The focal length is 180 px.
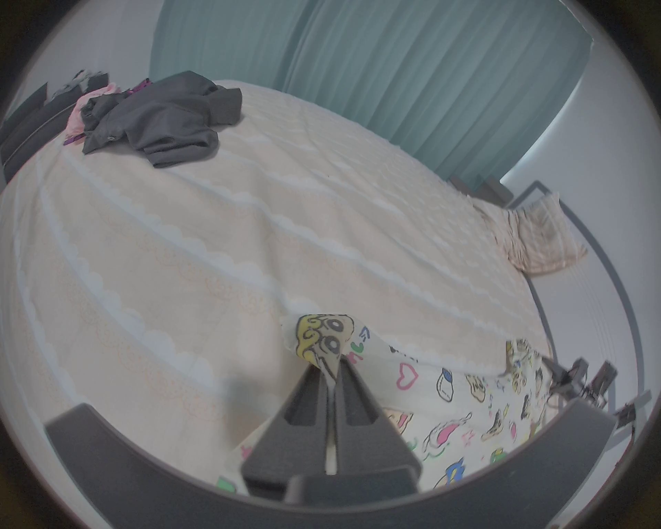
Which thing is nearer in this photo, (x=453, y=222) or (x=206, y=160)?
(x=206, y=160)

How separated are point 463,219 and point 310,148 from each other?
55.2cm

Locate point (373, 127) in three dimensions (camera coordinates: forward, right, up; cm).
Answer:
(99.7, 29.4, 92.4)

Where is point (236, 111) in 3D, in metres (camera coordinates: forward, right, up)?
(0.261, -0.186, 0.306)

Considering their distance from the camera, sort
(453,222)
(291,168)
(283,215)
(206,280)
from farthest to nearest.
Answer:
(453,222)
(291,168)
(283,215)
(206,280)

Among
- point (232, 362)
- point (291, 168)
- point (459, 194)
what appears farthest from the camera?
point (459, 194)

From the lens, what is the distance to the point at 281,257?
6.08 inches

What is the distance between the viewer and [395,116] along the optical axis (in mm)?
909

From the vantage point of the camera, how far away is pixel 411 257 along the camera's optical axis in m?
0.24

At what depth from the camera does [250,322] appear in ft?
0.38

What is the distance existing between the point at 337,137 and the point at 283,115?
0.577 ft

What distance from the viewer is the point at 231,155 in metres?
0.21

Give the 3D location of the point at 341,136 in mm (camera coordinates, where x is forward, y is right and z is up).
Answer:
(477, 37, 395)

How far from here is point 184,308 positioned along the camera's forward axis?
10.1cm

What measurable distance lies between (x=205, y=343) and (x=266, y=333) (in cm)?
4.2

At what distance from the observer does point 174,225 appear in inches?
5.10

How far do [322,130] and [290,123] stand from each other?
10.2 centimetres

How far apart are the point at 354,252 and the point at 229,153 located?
0.767 ft

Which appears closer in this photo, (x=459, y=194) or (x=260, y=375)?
(x=260, y=375)

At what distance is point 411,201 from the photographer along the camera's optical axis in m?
0.37

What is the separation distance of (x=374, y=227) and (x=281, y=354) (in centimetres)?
18.7

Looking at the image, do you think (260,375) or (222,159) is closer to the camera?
(260,375)

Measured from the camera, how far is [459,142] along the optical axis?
92.2 centimetres
